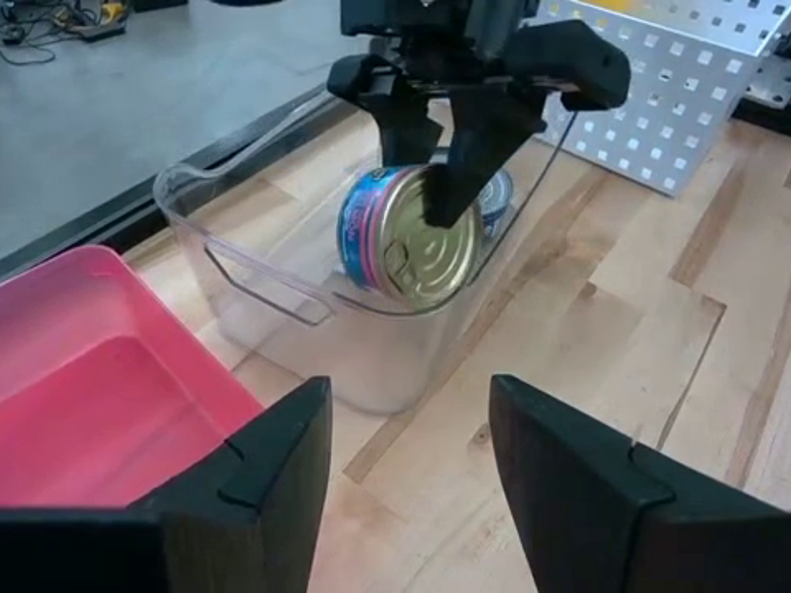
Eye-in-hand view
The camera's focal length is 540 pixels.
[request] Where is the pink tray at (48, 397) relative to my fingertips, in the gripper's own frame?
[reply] 19.5cm to the left, 10.2cm down, 17.3cm forward
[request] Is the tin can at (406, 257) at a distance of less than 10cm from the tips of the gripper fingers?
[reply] no
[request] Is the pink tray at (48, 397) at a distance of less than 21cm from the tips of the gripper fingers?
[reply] no
